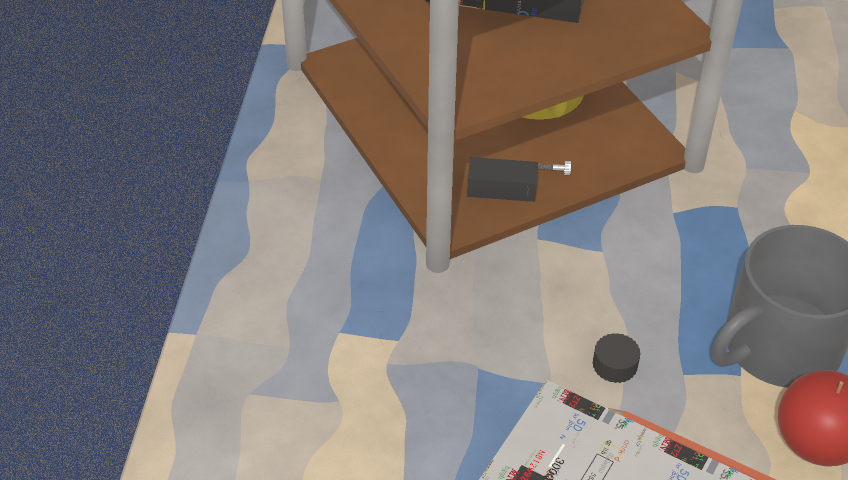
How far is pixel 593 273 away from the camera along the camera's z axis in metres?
1.056

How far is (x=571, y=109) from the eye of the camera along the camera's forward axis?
1.174 metres

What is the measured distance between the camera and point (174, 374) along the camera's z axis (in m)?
0.984

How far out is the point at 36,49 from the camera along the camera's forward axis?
2336mm

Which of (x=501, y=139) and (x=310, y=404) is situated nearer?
(x=310, y=404)

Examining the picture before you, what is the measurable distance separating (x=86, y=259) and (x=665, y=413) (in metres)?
1.248

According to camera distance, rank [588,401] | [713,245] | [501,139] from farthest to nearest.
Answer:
[501,139] → [713,245] → [588,401]

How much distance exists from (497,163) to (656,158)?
14.4 centimetres

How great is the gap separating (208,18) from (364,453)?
1.605m

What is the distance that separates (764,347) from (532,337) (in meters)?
0.173

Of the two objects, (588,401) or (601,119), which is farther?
(601,119)

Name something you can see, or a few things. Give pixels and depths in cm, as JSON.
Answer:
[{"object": "mug", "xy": [798, 285], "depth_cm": 102.4}]

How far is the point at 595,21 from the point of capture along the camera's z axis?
3.451ft

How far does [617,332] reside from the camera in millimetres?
1015

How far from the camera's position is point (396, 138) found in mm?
1149

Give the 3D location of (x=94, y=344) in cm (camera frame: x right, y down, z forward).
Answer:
(-47.4, 15.0, 188.7)

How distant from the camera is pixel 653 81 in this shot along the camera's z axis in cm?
121.8

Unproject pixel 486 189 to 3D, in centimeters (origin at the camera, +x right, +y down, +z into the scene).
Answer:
(5.2, -4.2, 109.2)
